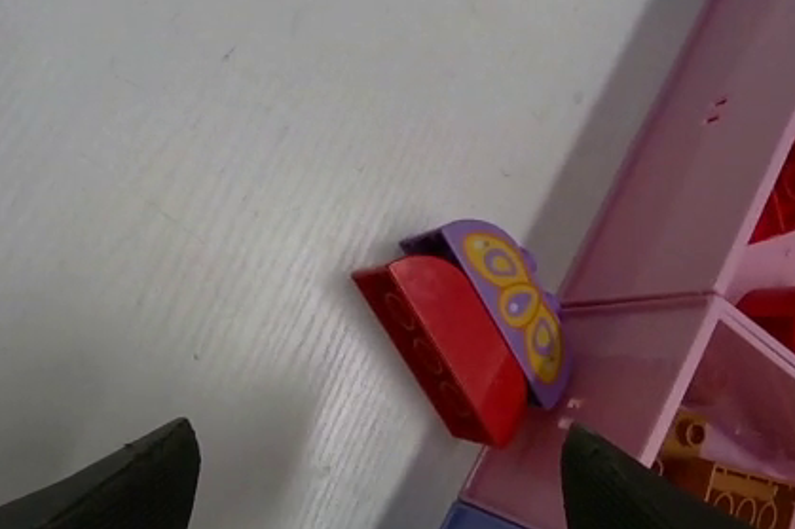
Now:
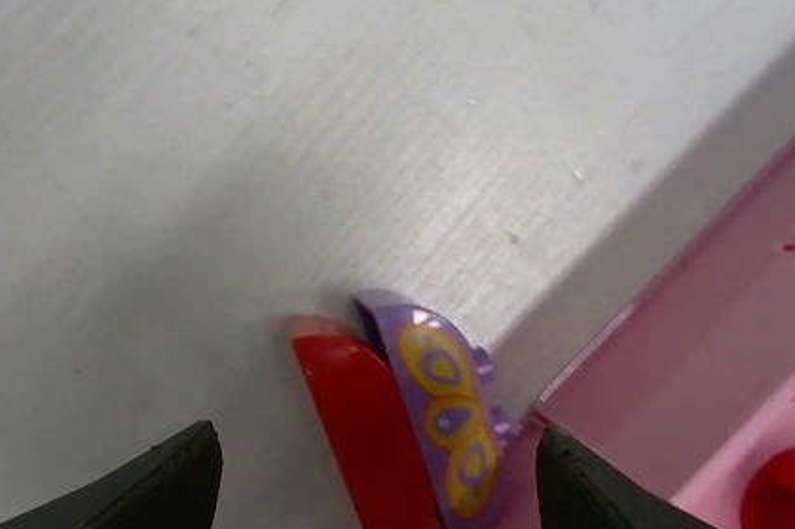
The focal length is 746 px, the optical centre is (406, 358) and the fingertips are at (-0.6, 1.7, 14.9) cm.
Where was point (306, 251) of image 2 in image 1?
[354, 215]
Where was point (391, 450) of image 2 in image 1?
[480, 338]
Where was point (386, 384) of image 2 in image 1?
[462, 284]
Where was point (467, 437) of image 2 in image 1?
[533, 315]
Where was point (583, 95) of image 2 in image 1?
[525, 53]
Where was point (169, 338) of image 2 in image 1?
[264, 311]
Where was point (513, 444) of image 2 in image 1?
[563, 318]
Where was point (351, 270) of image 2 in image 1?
[393, 222]
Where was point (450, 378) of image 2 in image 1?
[509, 271]
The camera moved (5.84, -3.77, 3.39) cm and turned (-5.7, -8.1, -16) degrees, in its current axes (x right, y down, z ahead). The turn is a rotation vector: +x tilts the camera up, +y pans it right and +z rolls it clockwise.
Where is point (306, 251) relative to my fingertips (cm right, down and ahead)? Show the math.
Match in image 1: (354, 215)
Lens distortion: small
Without the rotation = (354, 215) rotated by (5.7, 8.1, 16) degrees = (512, 142)
Shift in x = 512 − 306 = 206 px
Pixels from centre = 512 − 406 = 106 px
Depth = (focal length × move right − pixels from centre × move ahead) ÷ shift = (746 × 5.84 − 106 × 3.39) ÷ 206 = (4356.64 − 359.34) ÷ 206 = 3997.3 ÷ 206 = 19.4 cm
Right of the camera = (x − centre x) × depth ÷ focal length = (306 − 406) × 19.4 ÷ 746 = -2.6 cm
Down from the camera = (y − centre y) × depth ÷ focal length = (251 − 358) × 19.4 ÷ 746 = -2.8 cm
Offset = (right, down, depth) − fingertips = (-2.6, -2.8, 19.4) − (-0.6, 1.7, 14.9) = (-2.0, -4.5, 4.5) cm
Between the fingers? no
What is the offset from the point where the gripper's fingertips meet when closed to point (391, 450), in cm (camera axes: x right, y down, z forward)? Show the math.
Match in image 1: (480, 338)
Lens distortion: small
Without the rotation = (480, 338) rotated by (5.7, 8.1, 16) degrees = (602, 300)
Shift in x = 602 − 391 = 211 px
Pixels from centre = 602 − 406 = 196 px
Depth = (focal length × move right − pixels from centre × move ahead) ÷ shift = (746 × 5.84 − 196 × 3.39) ÷ 211 = (4356.64 − 664.44) ÷ 211 = 3692.2 ÷ 211 = 17.5 cm
Right of the camera = (x − centre x) × depth ÷ focal length = (391 − 406) × 17.5 ÷ 746 = -0.4 cm
Down from the camera = (y − centre y) × depth ÷ focal length = (450 − 358) × 17.5 ÷ 746 = 2.2 cm
Offset = (right, down, depth) − fingertips = (-0.4, 2.2, 17.5) − (-0.6, 1.7, 14.9) = (0.2, 0.5, 2.6) cm
Between the fingers? no
